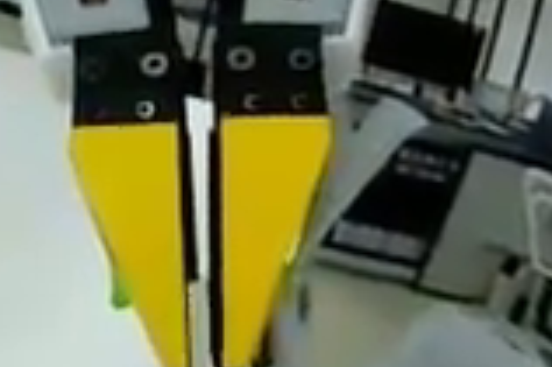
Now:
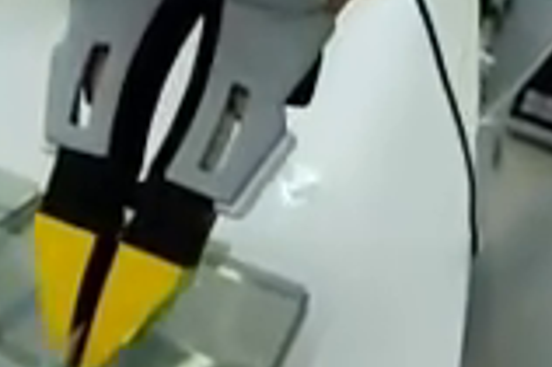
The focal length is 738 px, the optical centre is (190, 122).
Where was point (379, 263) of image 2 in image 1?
out of view
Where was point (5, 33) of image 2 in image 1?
out of view
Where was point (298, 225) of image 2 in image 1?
out of view
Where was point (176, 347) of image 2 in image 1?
out of view
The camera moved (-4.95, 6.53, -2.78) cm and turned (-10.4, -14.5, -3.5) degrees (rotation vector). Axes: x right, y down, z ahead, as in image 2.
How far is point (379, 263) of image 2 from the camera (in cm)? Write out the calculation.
In image 1: out of view, so can't triangulate
Estimated depth ≈ 39.4 cm
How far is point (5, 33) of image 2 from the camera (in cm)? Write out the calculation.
In image 1: out of view, so can't triangulate
Estimated depth ≈ 58.0 cm
